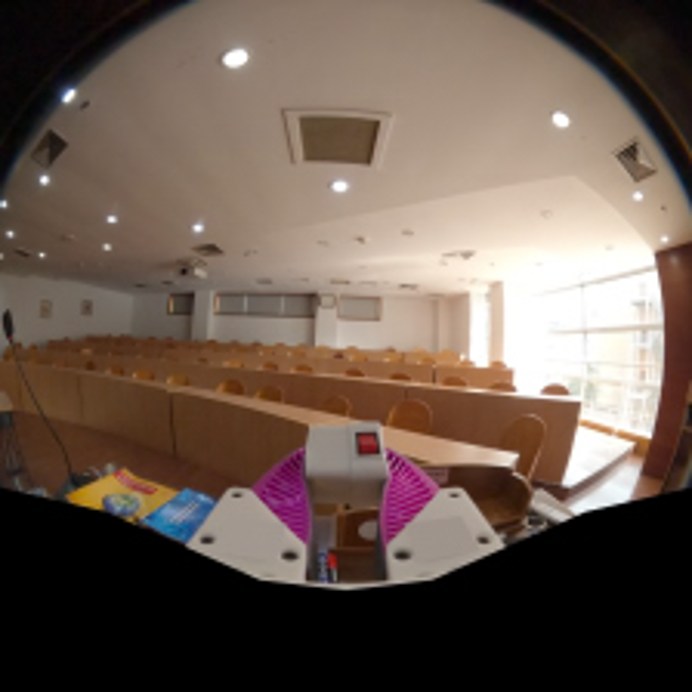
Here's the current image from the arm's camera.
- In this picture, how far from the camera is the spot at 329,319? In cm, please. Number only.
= 723.8
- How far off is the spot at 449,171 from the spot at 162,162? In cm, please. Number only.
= 190.3
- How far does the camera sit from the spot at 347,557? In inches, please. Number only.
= 14.7
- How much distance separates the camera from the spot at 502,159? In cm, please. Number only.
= 111.2
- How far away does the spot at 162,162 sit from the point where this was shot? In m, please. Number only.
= 1.101
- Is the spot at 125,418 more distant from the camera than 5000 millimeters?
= no
